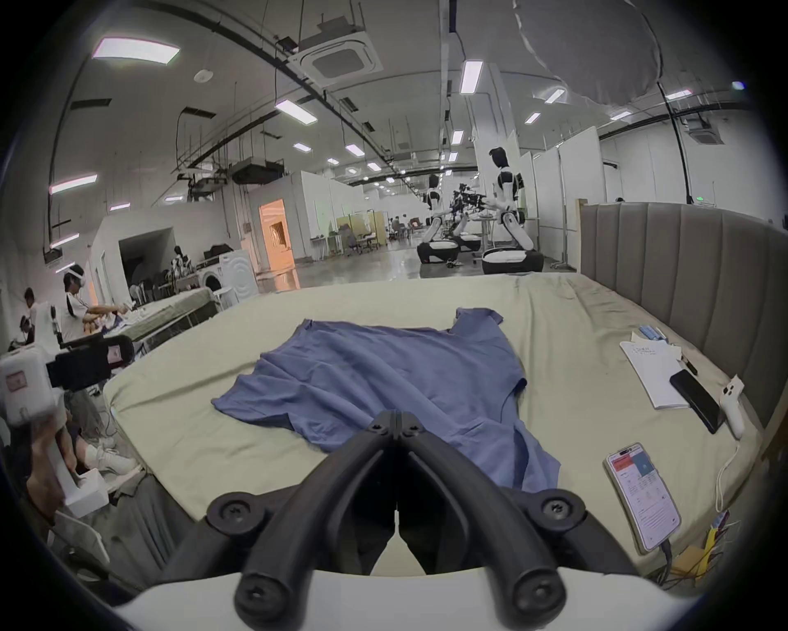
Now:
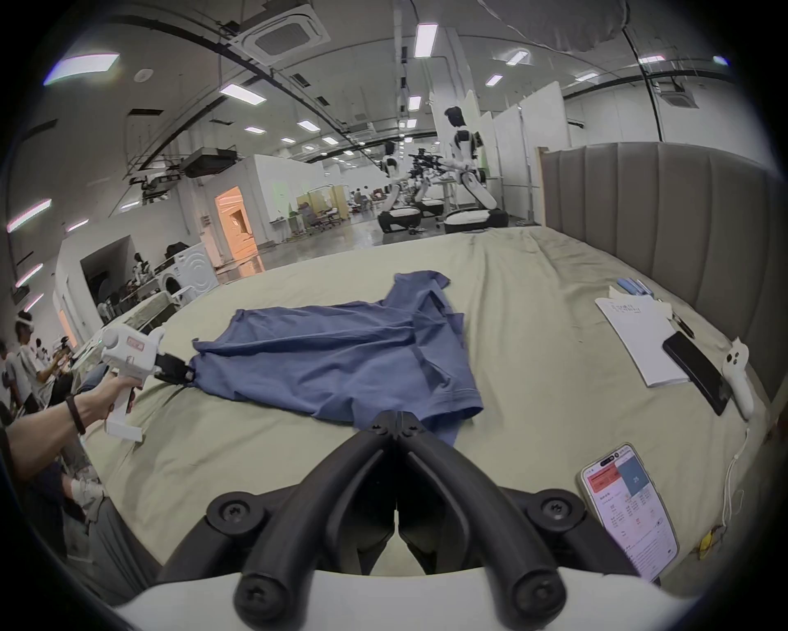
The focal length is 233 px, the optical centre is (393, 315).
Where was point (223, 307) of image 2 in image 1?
[279, 314]
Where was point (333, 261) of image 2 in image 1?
[388, 288]
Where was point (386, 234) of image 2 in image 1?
[424, 264]
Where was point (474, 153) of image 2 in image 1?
[515, 194]
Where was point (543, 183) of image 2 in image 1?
[581, 232]
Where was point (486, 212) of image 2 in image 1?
[523, 253]
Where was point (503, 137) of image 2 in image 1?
[541, 178]
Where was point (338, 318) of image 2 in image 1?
[411, 340]
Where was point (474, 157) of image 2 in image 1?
[515, 198]
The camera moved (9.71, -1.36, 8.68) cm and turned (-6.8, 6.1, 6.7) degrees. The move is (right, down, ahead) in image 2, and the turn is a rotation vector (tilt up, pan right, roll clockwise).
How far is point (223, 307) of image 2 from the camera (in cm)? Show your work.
Match in image 1: (279, 314)
Lens distortion: too large to triangulate
Depth ≈ 76.1 cm
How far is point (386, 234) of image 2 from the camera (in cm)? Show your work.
Match in image 1: (424, 264)
Lens distortion: small
Without the rotation = (424, 264) rotated by (6.8, -6.1, -6.7) degrees = (392, 233)
Disparity in x = 392 - 386 = 6 px, too small to triangulate
Depth ≈ 396.1 cm
